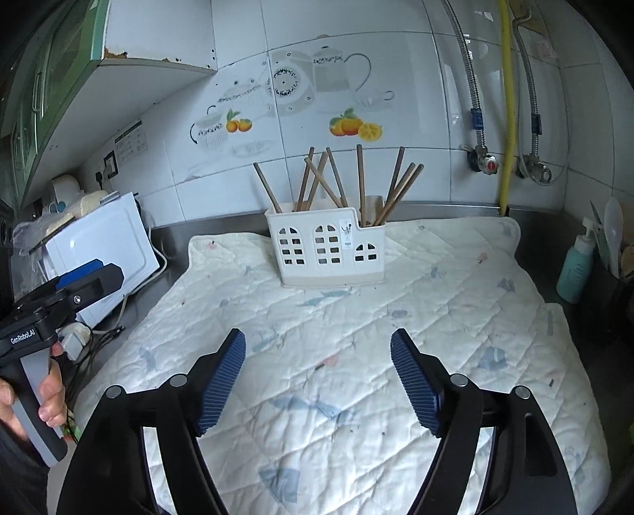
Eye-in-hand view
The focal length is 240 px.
Between point [388, 276] and point [148, 278], what's closest to the camera?
Point [388, 276]
distance from camera to point [283, 83]?
14.8 inches
In the actual world, point [148, 278] is how far from point [388, 276]?
24.9 inches
Which would the camera see as farther away: point [452, 102] or point [197, 200]?
Point [197, 200]
How far is point [136, 118] from where the picture was taken?
17.8 inches
